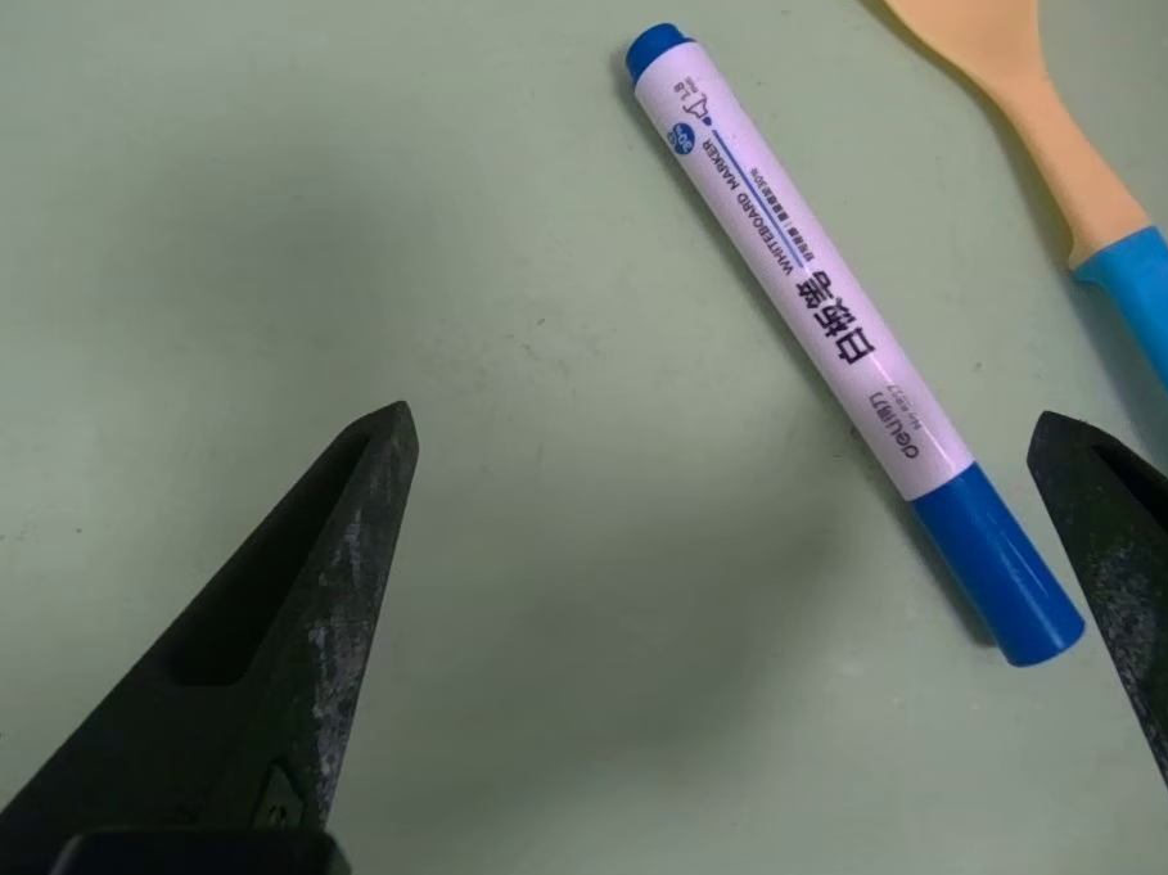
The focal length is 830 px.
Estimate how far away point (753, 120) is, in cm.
17.8
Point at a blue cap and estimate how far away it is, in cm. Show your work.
Pixel: (1002, 576)
Edge pixels: (947, 482), (1055, 656)
Size in pixels = sqrt((1055 - 947)^2 + (656 - 482)^2) = 205 px
Actual size: about 3.8 cm
Depth = focal length * actual size / size in pixels = 830 * 3.8 / 205 = 15.4 cm
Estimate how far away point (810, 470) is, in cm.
17.1
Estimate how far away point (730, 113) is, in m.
0.161
